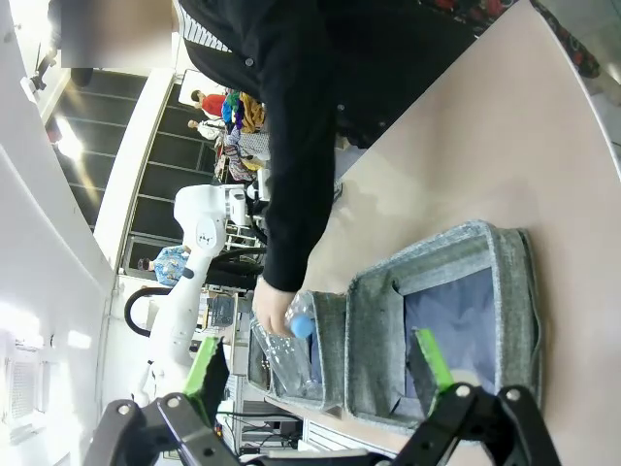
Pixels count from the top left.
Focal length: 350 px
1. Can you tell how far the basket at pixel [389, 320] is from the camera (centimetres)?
Approx. 54.0 cm
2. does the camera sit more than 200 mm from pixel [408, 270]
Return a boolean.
True
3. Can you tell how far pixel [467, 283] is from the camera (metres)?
Approx. 0.410 m
